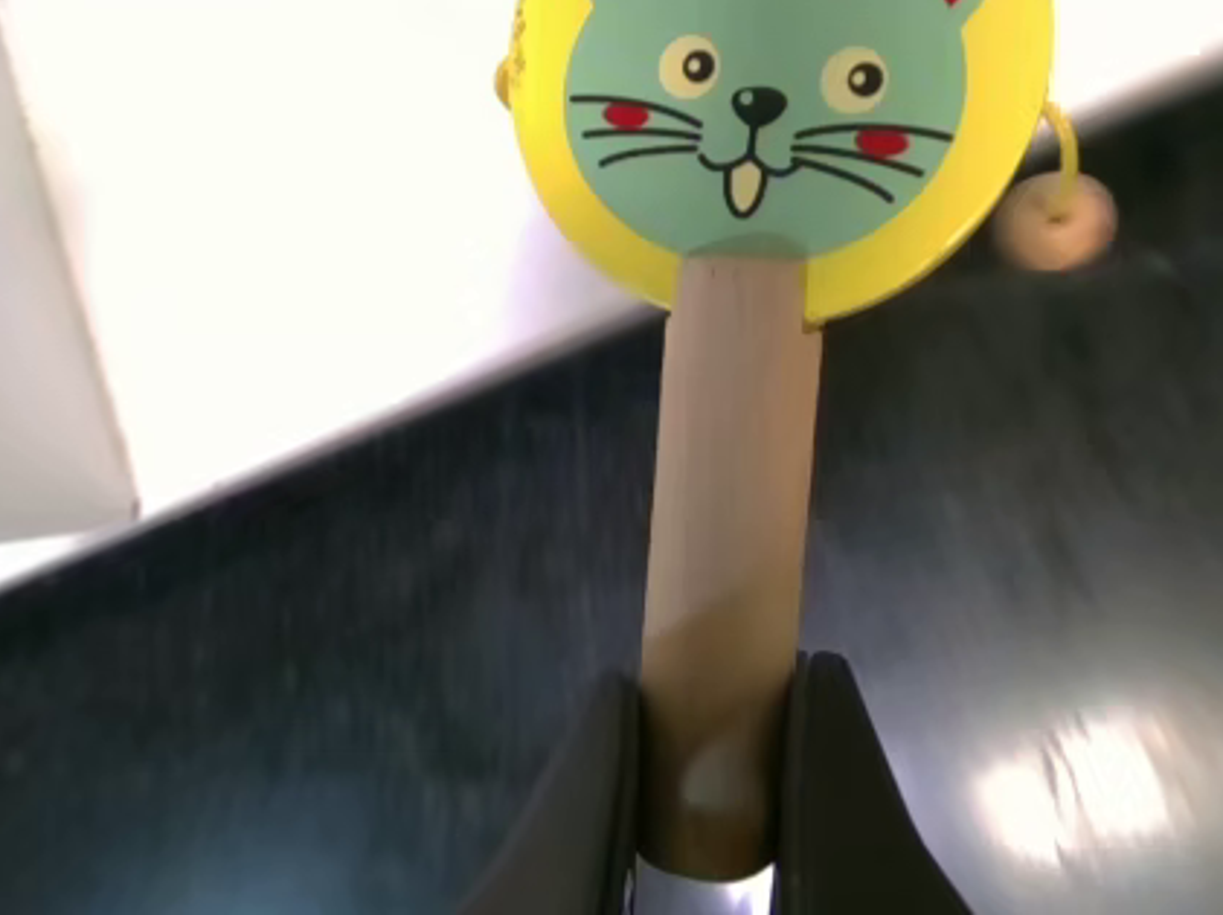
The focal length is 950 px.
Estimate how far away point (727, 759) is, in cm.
8.6
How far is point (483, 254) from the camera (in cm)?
17.9
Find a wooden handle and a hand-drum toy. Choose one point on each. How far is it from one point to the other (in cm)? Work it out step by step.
Wooden handle: at (736, 445), depth ≈ 8.9 cm
Hand-drum toy: at (774, 76), depth ≈ 8.6 cm
Gap across the image ≈ 3.4 cm
Depth gap = 8.9 − 8.6 = 0.3 cm
Distance = √(gap across the image² + depth gap²) = √(3.4² + 0.3²) = 3.4 cm
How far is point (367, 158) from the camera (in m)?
0.185
